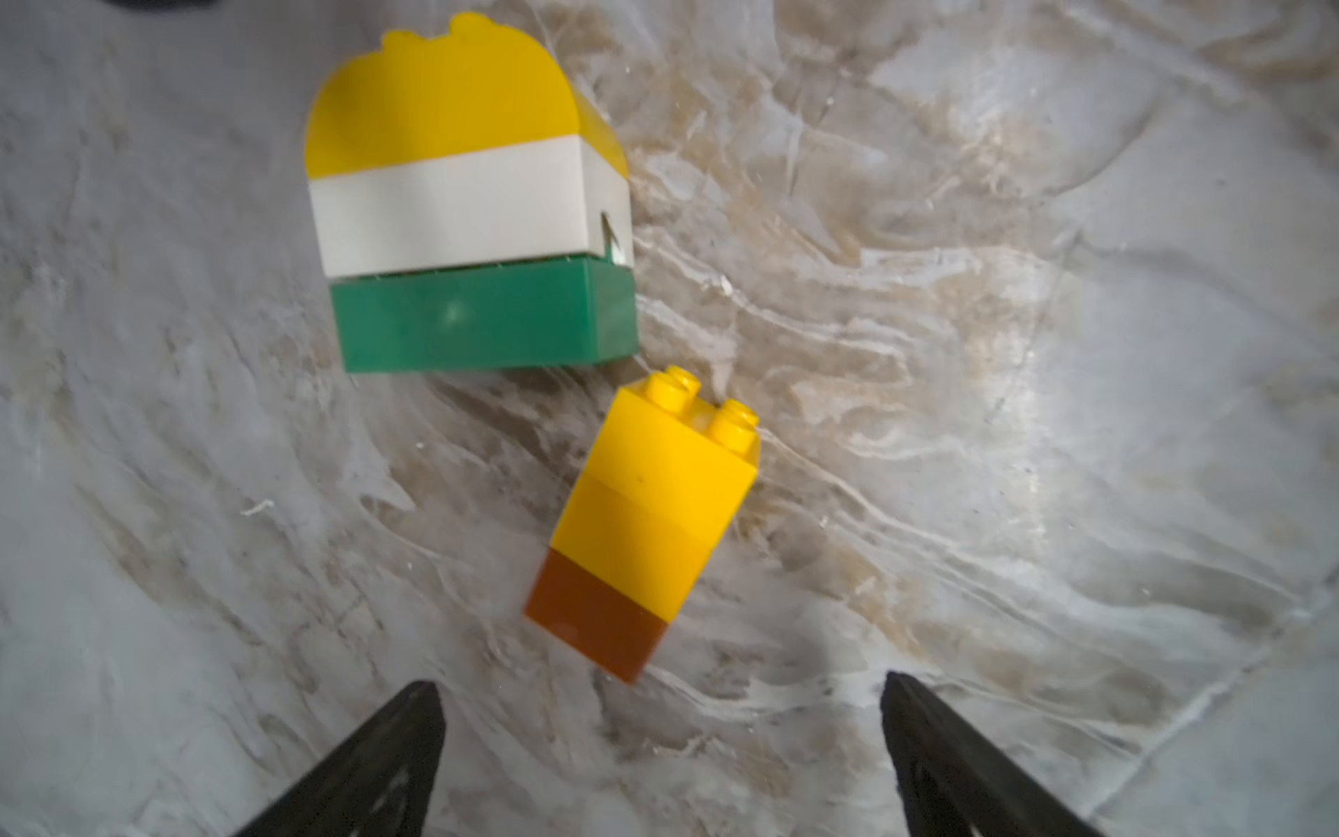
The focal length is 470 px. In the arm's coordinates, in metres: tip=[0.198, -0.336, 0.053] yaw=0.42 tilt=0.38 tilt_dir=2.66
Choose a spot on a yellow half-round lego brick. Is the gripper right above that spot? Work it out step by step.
Yellow half-round lego brick: pixel (462, 91)
Going straight down, the gripper lands at: (697, 594)
Error right in the image: about -0.044 m
Error up in the image: about 0.115 m
Image right, in the arm's axes = (cos(yaw), sin(yaw)) = (cos(0.42), sin(0.42)) = (0.913, 0.408)
Image up, in the arm's axes = (-sin(yaw), cos(yaw)) = (-0.408, 0.913)
Move = error right * image right + error up * image up = -0.044 * (0.913, 0.408) + 0.115 * (-0.408, 0.913) = (-0.087, 0.087) m
Target = tip + move = (0.198, -0.336) + (-0.087, 0.087) = (0.111, -0.249) m
Distance to move = sqrt((-0.087)^2 + 0.087^2) = 0.123 m
Lined up (within 0.02 m)? 0.123 >= 0.02, so no
